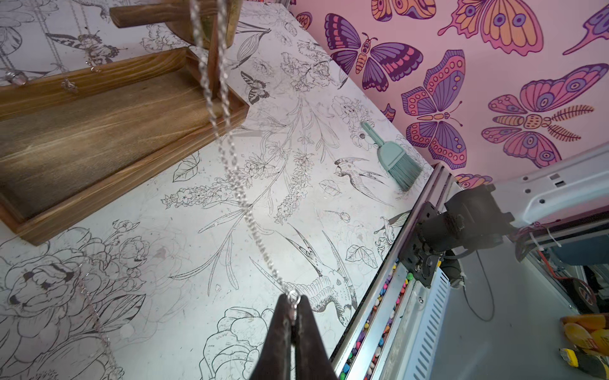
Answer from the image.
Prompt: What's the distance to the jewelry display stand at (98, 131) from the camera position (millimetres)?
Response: The jewelry display stand at (98, 131) sits about 280 millimetres away.

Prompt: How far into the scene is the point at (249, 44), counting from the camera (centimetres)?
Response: Looks like 52.8 centimetres.

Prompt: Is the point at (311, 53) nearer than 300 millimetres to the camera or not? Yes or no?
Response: No

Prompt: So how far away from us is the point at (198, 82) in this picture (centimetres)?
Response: 39.4 centimetres from the camera.

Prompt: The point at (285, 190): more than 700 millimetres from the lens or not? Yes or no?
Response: No

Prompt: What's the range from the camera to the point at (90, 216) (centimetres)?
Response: 23.7 centimetres, roughly.

